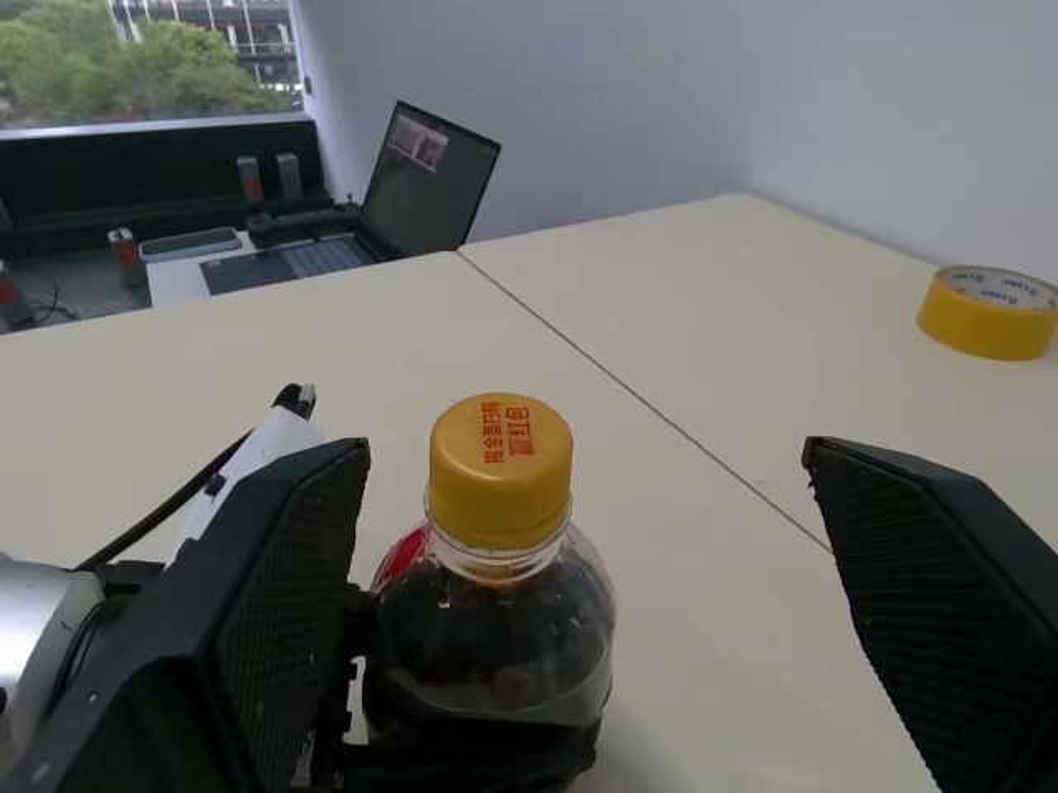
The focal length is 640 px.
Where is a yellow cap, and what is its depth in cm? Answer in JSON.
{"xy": [501, 446], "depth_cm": 11.9}
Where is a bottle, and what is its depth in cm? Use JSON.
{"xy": [493, 593], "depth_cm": 13.5}
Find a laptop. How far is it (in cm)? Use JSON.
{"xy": [435, 166], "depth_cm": 87.3}
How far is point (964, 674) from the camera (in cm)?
6.9
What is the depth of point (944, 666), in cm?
7.2
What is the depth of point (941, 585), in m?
0.072
